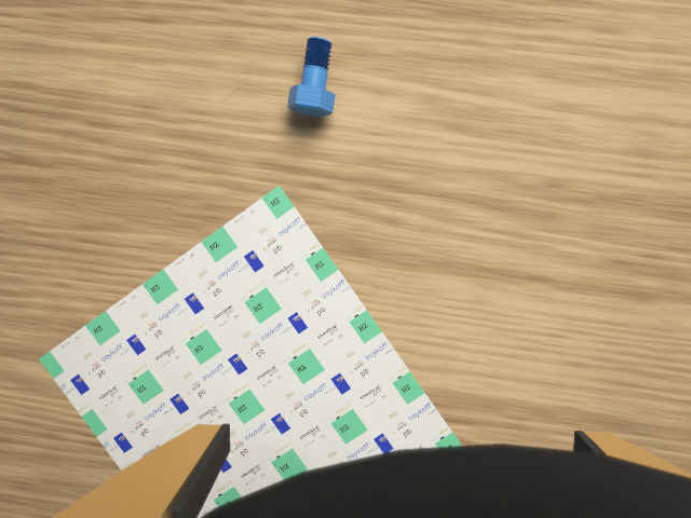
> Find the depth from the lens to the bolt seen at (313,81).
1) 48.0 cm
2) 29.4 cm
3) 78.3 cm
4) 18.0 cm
2
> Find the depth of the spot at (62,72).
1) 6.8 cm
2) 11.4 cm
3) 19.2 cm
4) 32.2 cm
4
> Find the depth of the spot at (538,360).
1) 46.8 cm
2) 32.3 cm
2
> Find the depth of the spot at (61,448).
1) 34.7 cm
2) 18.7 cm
1
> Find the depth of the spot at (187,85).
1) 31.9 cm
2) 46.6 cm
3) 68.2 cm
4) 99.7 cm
1
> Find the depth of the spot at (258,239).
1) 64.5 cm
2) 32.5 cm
2
